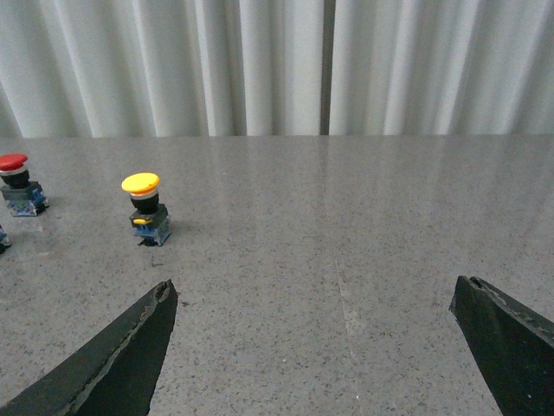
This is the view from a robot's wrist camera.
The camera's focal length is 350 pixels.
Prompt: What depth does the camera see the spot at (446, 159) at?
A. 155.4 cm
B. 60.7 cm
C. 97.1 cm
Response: B. 60.7 cm

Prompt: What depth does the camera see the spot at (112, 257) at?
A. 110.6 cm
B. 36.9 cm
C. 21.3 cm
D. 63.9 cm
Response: B. 36.9 cm

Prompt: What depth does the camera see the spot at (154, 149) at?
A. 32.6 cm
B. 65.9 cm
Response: B. 65.9 cm

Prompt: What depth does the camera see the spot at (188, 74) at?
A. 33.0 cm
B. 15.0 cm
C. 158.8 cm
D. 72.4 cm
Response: D. 72.4 cm

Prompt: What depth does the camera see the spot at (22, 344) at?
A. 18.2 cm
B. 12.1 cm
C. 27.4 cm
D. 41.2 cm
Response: C. 27.4 cm

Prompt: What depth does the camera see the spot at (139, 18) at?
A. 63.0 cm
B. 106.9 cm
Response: A. 63.0 cm

